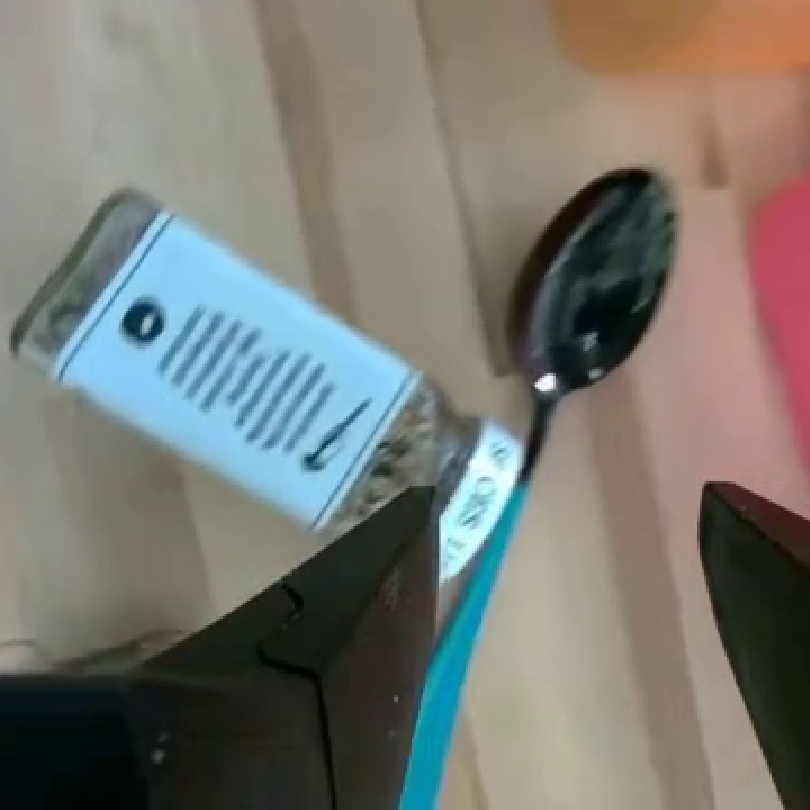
Whats the length of the seasoning jar
4.4 inches
Could you tell me the width of the seasoning jar?
1.7 inches
Nearer to camera: the orange bin, or the seasoning jar?
The seasoning jar
